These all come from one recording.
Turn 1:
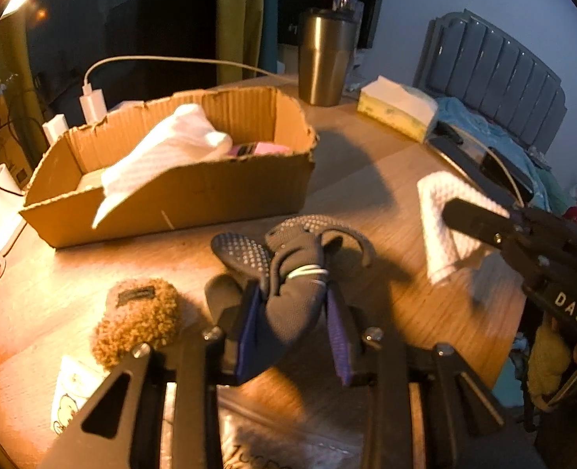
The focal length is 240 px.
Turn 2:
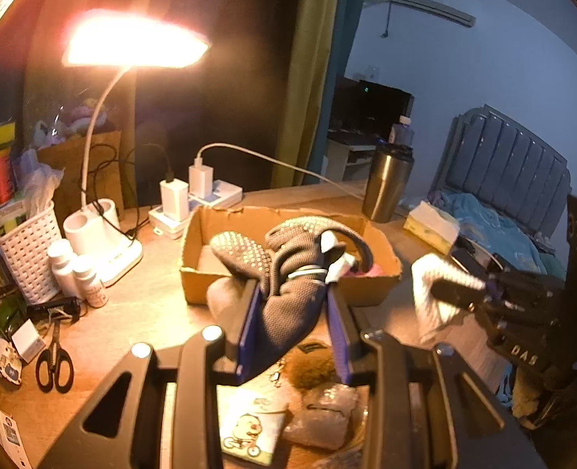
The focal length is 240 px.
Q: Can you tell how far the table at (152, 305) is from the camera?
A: 24.8 cm
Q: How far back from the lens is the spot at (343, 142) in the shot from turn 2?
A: 123.7 cm
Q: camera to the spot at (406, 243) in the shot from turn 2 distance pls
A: 45.4 cm
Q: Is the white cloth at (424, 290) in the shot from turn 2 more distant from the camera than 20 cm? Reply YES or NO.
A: NO
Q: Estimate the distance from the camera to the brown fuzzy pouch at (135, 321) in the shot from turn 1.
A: 9.4 cm
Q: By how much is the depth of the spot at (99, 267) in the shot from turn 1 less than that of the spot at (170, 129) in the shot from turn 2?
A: 47.0 cm
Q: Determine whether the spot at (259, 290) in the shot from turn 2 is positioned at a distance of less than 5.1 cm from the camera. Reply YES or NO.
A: NO
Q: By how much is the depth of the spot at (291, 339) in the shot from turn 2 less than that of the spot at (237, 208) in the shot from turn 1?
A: 8.0 cm
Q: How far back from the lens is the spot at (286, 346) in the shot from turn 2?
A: 9.9 cm
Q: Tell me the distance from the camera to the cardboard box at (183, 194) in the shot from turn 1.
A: 15.1 cm
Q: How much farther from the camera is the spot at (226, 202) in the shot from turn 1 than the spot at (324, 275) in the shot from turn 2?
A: 5.6 cm
